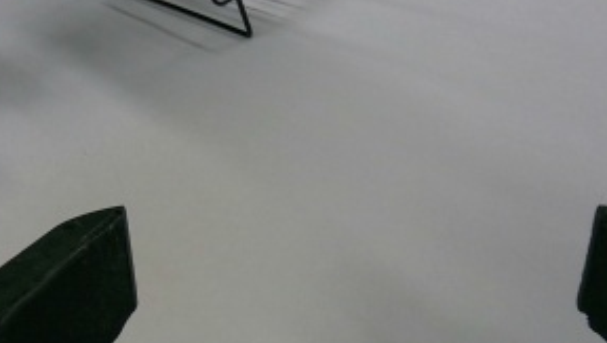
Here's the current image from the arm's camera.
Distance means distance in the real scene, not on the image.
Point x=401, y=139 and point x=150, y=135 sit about 15.2 centimeters from each other.
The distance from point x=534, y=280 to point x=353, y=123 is 12.5 centimeters.
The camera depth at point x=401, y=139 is 24.1 centimeters.
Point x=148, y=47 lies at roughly 36.1 centimeters from the camera.
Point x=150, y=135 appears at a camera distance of 28.4 centimeters.
